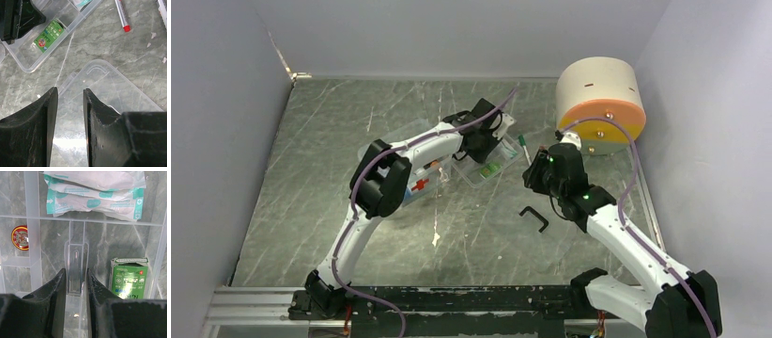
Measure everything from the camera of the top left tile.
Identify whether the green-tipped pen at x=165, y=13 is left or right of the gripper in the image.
The lateral correction needed for the green-tipped pen at x=165, y=13 is to the right.
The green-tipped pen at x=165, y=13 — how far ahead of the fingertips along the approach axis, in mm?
The along-axis distance from the fingertips to the green-tipped pen at x=165, y=13 works out to 126 mm.
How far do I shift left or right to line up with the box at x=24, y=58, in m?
Relative to the jaws, the side-to-side position of the box at x=24, y=58 is 0.103 m to the left.
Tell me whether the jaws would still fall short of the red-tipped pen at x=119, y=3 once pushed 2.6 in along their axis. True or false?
true
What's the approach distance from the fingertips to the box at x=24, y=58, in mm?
The remaining forward travel before the fingers are even with the box at x=24, y=58 is 146 mm.
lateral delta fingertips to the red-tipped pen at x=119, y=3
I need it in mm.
Laterally, the red-tipped pen at x=119, y=3 lies away from the gripper tips by 70 mm to the right.
